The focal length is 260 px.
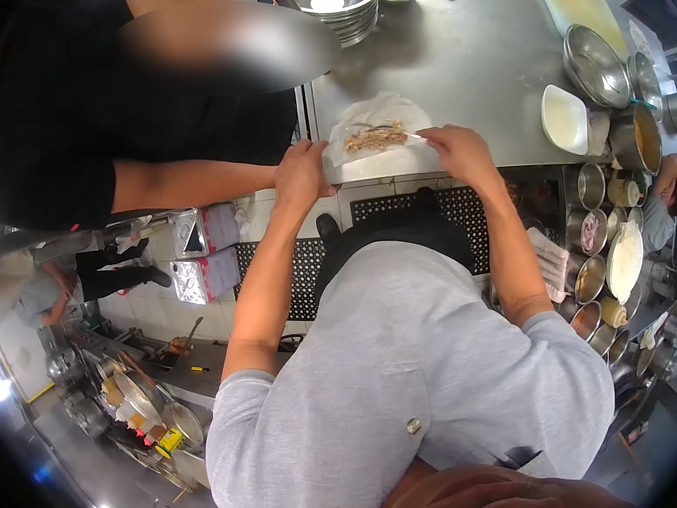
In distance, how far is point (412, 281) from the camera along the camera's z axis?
32.8 cm

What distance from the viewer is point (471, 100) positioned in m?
0.418

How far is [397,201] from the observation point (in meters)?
1.301

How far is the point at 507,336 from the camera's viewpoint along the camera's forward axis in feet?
0.651

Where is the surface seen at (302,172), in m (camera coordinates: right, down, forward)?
(-0.054, -0.120, 0.371)

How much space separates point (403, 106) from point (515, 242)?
0.337 metres

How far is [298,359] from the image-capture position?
255mm

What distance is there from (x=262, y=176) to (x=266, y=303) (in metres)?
0.262

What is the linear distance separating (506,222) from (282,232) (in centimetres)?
33.2

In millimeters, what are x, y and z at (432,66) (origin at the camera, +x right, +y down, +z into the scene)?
(197, -389, 415)

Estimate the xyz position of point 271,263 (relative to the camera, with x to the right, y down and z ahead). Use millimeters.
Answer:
(-99, 15, 375)

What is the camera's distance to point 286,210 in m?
0.378

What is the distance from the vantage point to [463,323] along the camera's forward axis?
0.230m

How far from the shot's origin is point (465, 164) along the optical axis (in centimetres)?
32.0

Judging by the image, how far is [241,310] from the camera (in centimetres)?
36.3
